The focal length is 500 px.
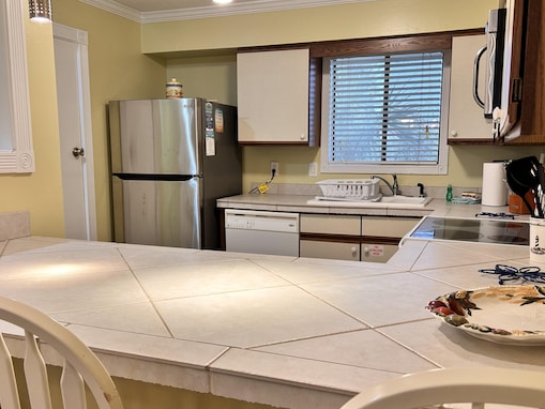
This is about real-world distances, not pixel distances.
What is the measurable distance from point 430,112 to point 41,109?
2709 mm

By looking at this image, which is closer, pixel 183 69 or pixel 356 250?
pixel 356 250

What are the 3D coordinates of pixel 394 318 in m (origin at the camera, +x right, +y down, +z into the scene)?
(0.24, 0.23, 0.99)

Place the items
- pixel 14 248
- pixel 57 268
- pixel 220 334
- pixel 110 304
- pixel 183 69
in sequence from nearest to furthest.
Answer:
pixel 220 334
pixel 110 304
pixel 57 268
pixel 14 248
pixel 183 69

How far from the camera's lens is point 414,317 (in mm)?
1000

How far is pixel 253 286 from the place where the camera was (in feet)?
4.11

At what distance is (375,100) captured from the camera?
12.8 feet

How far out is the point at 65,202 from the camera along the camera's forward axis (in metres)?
3.62

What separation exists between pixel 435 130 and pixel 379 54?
0.70 m

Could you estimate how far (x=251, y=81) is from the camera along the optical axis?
12.7 feet

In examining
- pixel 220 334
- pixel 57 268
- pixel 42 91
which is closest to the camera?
pixel 220 334

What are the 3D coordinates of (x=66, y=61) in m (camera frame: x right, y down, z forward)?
(-1.41, -0.98, 3.53)

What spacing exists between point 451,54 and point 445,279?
8.95ft

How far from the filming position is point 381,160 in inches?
155

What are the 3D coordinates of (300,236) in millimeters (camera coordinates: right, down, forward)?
(189, 215, 3404)

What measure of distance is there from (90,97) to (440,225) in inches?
105

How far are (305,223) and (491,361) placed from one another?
2.60 metres

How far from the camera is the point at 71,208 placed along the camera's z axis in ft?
12.0

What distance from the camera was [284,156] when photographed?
163 inches

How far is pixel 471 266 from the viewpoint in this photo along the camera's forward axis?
147cm

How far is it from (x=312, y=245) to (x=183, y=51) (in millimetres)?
1961

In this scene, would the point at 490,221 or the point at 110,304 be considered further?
the point at 490,221
